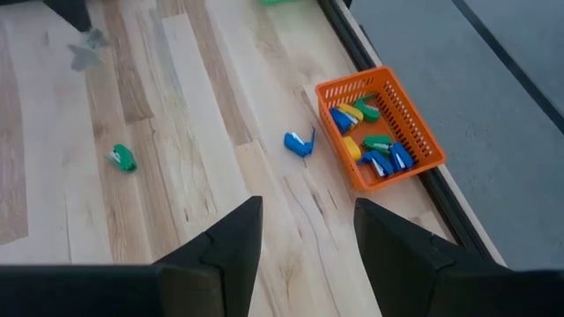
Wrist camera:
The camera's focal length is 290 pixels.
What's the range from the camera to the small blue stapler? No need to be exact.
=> 38cm
